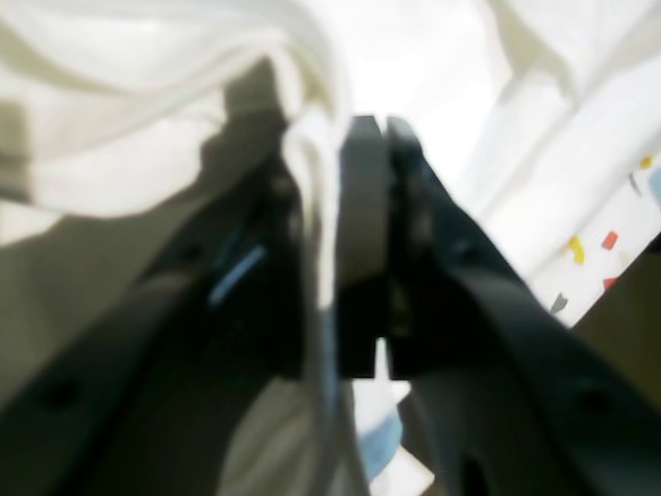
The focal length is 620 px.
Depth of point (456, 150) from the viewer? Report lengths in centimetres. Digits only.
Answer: 21.4
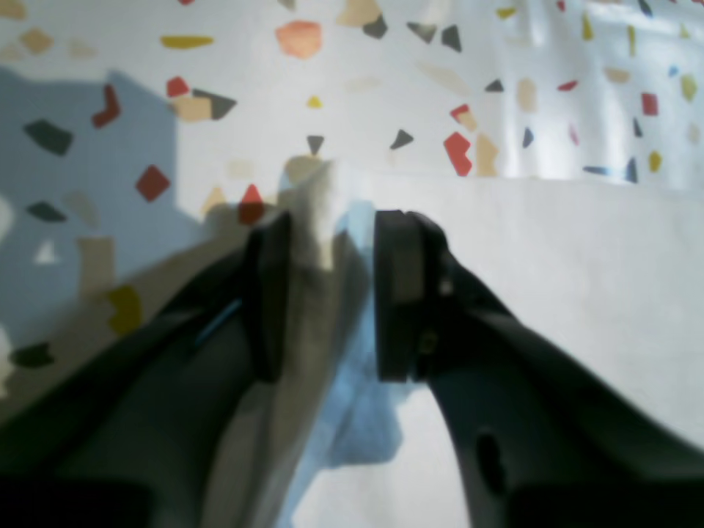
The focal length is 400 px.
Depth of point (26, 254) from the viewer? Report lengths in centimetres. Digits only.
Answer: 9.9
